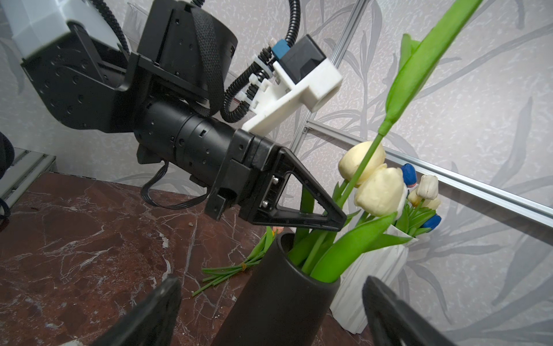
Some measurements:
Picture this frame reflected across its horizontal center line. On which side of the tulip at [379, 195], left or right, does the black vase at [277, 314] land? Left.
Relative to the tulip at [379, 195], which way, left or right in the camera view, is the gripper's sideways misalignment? Left.
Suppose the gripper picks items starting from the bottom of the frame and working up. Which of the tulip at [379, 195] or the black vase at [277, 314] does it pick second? The tulip.
